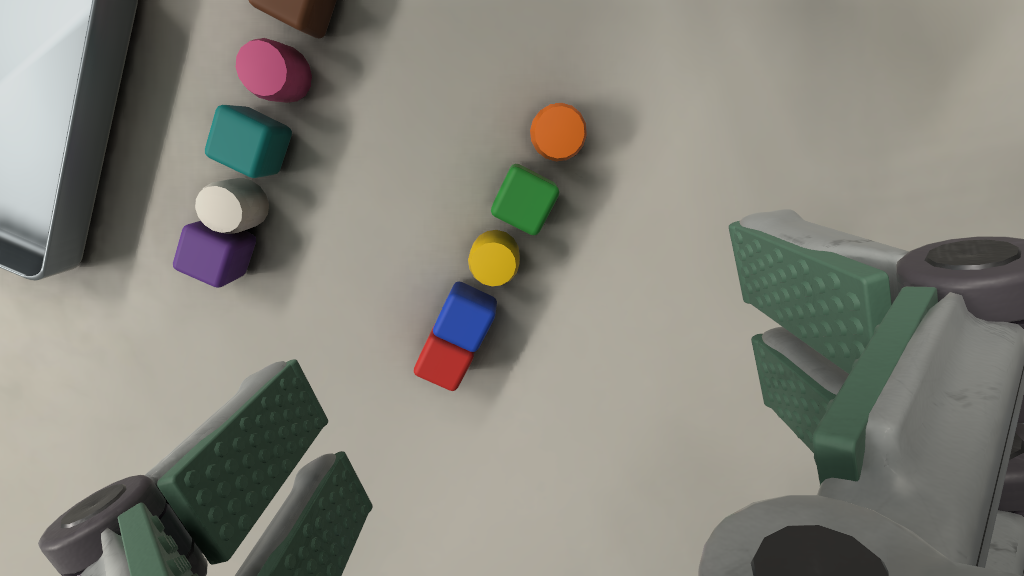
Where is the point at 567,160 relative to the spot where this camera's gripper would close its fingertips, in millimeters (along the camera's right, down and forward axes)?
(27, -99, 154)

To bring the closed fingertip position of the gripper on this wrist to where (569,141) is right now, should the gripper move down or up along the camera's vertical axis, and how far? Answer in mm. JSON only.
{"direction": "up", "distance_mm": 101}

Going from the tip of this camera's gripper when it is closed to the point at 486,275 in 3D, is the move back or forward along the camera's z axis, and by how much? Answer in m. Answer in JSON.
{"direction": "forward", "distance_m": 0.149}

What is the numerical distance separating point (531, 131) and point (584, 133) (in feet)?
0.092

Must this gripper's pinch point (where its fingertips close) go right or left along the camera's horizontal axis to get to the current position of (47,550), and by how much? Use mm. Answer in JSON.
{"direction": "left", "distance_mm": 76}

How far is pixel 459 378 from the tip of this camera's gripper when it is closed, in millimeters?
174

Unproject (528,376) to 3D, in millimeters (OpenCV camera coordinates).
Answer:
(11, 60, 325)

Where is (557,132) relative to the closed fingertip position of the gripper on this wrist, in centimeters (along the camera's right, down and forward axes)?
(1.9, -10.5, 12.3)

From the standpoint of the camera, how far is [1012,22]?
0.835 ft

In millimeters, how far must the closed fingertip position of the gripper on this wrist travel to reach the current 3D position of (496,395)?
210

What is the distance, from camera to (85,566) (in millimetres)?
75

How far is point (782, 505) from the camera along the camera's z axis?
39 mm

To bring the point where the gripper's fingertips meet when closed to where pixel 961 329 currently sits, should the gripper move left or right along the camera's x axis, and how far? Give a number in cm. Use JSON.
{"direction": "right", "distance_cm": 4.8}

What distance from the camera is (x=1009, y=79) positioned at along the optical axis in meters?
0.263

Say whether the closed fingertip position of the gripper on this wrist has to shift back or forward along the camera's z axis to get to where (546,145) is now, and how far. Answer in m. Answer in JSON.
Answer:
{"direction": "forward", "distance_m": 0.126}

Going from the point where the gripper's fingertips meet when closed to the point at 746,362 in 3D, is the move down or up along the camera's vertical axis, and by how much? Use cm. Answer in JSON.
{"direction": "down", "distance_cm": 2.5}

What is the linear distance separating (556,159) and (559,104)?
0.091 ft

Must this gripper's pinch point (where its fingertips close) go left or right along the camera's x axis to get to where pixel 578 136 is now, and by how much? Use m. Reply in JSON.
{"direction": "right", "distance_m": 0.030}

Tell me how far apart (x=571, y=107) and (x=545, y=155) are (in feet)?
0.090

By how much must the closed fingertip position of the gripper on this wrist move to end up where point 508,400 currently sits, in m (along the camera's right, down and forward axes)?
(-0.007, 0.053, 0.205)
